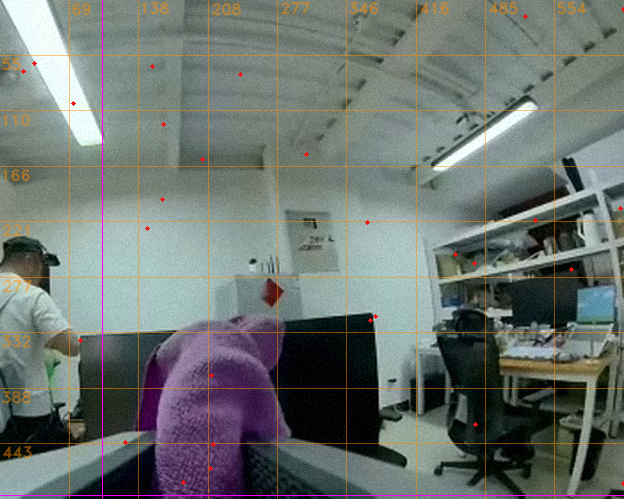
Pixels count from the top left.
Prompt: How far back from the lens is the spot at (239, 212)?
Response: 2.33 m.

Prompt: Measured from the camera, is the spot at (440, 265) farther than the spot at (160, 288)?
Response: Yes.

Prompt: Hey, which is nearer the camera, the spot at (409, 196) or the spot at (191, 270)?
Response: The spot at (191, 270).

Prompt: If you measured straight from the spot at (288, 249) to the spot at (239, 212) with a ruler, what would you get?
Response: 0.56 m.

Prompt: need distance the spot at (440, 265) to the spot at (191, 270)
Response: 2.60 m.

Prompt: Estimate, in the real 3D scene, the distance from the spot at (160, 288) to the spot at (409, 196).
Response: 2.89 m.

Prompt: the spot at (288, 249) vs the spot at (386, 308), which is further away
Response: The spot at (386, 308).

